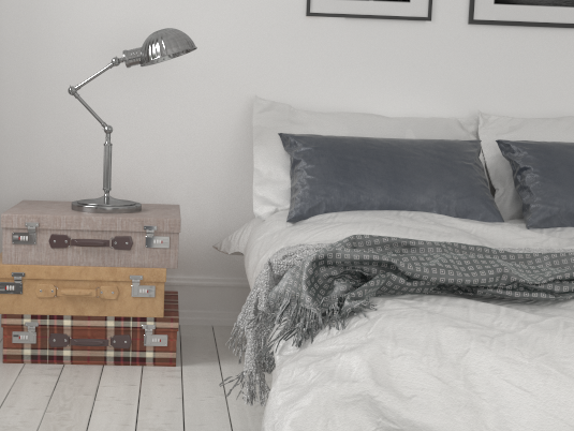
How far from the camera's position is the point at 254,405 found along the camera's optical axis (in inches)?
122

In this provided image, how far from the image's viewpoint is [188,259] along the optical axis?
4180mm

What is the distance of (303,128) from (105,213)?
0.90 meters

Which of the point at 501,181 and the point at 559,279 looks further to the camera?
the point at 501,181

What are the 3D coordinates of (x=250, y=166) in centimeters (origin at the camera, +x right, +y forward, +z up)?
(-16, 416, 21)

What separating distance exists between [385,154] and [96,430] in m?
1.55

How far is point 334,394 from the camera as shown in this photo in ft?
6.13

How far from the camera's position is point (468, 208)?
3588 mm

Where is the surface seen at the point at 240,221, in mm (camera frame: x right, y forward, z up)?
(-204, 4186, -26)

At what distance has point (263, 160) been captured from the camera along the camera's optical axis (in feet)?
12.5

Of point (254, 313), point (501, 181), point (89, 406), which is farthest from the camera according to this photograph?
point (501, 181)

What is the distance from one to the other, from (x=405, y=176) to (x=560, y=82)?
1.12 metres

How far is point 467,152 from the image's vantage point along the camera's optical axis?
12.4 ft

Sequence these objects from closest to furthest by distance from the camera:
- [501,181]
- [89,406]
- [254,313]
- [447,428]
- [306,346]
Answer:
[447,428] → [306,346] → [254,313] → [89,406] → [501,181]

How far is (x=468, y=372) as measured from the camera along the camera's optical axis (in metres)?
1.97

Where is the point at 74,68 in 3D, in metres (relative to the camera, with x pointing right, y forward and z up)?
(-0.91, 4.02, 0.63)

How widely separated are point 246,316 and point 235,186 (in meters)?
1.32

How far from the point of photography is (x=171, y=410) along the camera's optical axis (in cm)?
301

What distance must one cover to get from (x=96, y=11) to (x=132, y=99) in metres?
0.40

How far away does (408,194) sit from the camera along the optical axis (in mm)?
3561

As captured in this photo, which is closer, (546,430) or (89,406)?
(546,430)

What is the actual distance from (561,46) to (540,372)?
8.61 ft

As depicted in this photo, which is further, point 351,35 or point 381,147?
point 351,35
